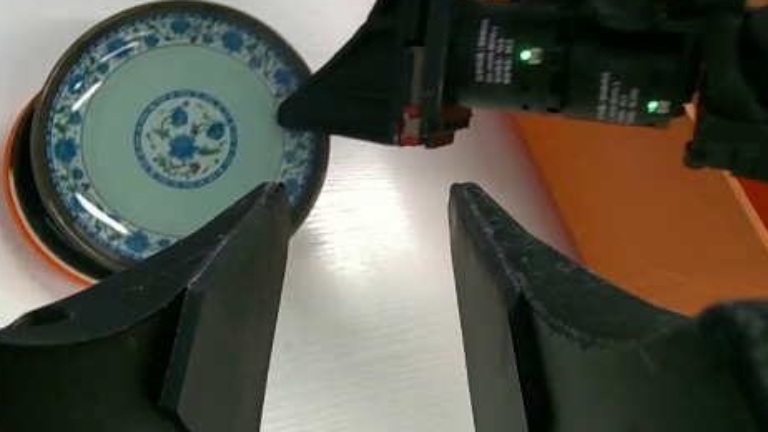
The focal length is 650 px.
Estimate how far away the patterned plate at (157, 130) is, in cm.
32.1
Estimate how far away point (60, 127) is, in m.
0.320
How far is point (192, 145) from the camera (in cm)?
34.7
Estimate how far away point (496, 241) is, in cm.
10.4
